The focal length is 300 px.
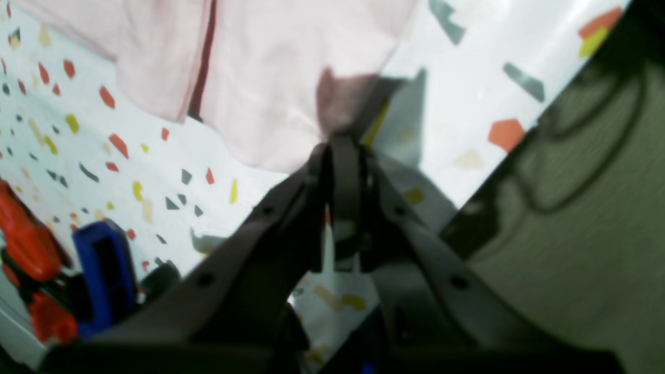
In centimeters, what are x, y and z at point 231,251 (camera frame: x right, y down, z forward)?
(-2.3, 1.5, 6.9)

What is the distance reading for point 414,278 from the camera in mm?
71

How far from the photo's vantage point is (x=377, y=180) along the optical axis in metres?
0.091

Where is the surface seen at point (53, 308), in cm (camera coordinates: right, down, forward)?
(-22.6, 9.8, 24.3)

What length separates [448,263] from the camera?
68 millimetres

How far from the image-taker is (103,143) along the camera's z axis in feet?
0.554

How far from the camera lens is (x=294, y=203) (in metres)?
0.087

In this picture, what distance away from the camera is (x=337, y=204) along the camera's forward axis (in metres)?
0.084

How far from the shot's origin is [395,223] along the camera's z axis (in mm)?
79

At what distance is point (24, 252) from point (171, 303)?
279 mm

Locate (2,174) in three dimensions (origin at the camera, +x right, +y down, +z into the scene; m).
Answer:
(-0.277, -0.010, 0.251)

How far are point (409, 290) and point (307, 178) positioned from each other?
4.2 cm

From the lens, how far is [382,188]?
90mm

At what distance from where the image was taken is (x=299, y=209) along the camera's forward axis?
8.4 cm
